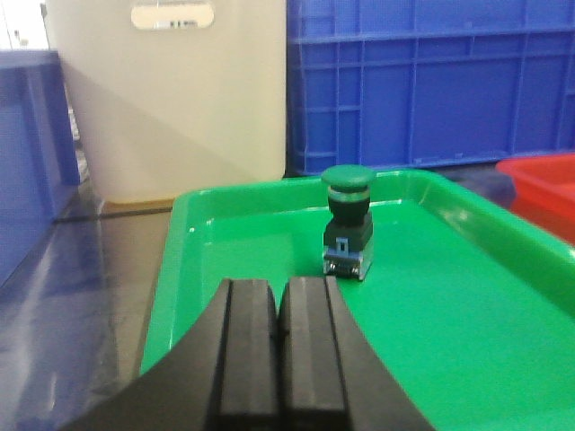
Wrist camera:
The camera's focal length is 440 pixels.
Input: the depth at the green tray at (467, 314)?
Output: Looks like 26.7 cm.
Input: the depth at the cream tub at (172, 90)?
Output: Looks like 44.7 cm.
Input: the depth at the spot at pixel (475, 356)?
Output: Looks like 23.4 cm.
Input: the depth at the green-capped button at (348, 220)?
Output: Looks like 30.0 cm.
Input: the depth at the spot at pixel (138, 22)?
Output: Looks like 42.0 cm.
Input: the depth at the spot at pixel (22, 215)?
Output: Looks like 36.9 cm.
